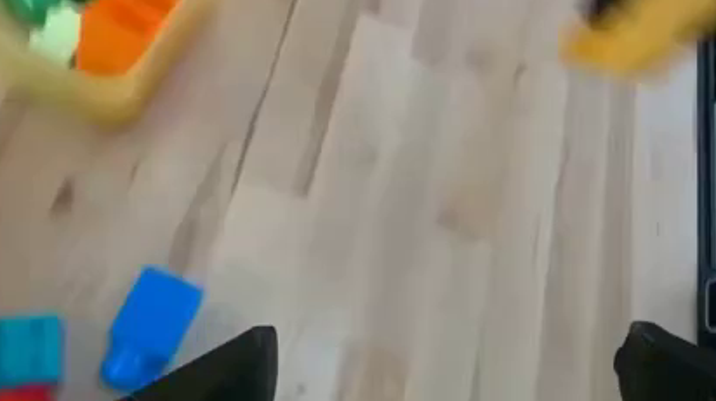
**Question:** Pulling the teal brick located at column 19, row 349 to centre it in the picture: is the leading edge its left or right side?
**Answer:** right

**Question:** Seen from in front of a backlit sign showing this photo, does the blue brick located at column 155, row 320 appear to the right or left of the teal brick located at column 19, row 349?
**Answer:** right

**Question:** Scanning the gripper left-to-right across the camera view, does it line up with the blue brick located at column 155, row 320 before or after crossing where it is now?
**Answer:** before

